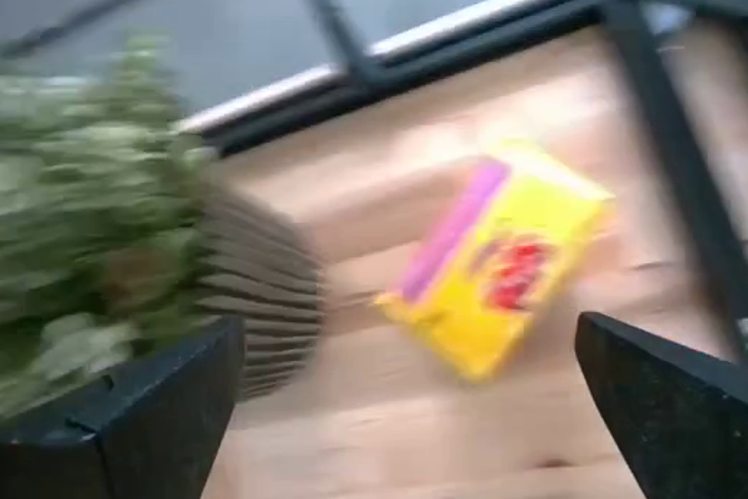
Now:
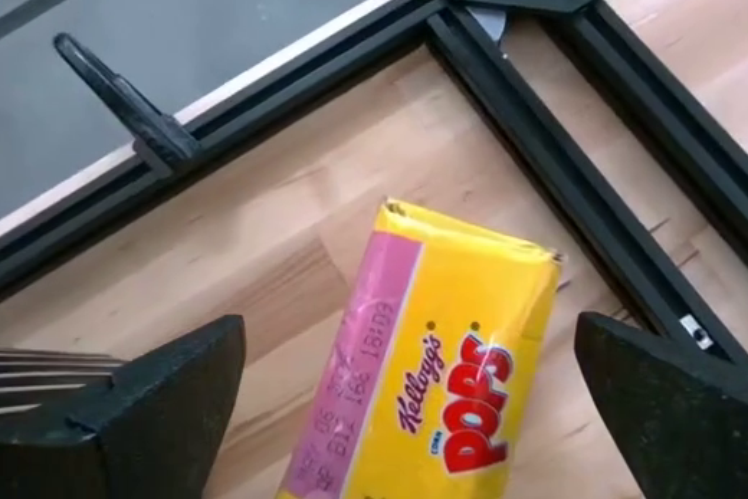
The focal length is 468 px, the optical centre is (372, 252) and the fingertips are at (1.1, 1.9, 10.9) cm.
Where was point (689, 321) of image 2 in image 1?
out of view
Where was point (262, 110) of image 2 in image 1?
[442, 54]
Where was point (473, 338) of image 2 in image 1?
[535, 233]
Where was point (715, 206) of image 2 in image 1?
out of view
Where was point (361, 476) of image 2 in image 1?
[433, 294]
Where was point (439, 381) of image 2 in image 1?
[500, 253]
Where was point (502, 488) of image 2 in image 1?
[515, 328]
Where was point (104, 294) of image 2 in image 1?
[285, 174]
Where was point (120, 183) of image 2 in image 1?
[318, 91]
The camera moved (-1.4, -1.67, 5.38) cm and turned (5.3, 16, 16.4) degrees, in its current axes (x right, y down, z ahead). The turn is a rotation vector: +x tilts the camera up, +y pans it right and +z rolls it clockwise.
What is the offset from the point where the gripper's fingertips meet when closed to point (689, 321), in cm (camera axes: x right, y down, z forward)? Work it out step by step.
Match in image 1: out of view, so can't triangulate
Estimated depth ≈ 18.8 cm
Right of the camera ≈ 12.9 cm
Down from the camera ≈ 2.8 cm
Offset = (right, down, depth) − fingertips = (12.9, 2.8, 18.8) − (1.1, 1.9, 10.9) = (11.8, 0.9, 7.9) cm
Between the fingers? no
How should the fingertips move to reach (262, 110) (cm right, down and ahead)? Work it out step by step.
Match in image 1: (442, 54)
Lens distortion: small
Corrected for the turn = (442, 54) rotated by (-5.3, -16, -16.4) degrees = (260, 108)
Parallax in x = 260 − 262 = -2 px, too small to triangulate
Estimated depth ≈ 23.7 cm
Right of the camera = (x − centre x) × depth ÷ focal length = (262 − 372) × 23.7 ÷ 468 = -5.6 cm
Down from the camera = (y − centre y) × depth ÷ focal length = (110 − 252) × 23.7 ÷ 468 = -7.2 cm
Offset = (right, down, depth) − fingertips = (-5.6, -7.2, 23.7) − (1.1, 1.9, 10.9) = (-6.7, -9.1, 12.8) cm
Between the fingers? no
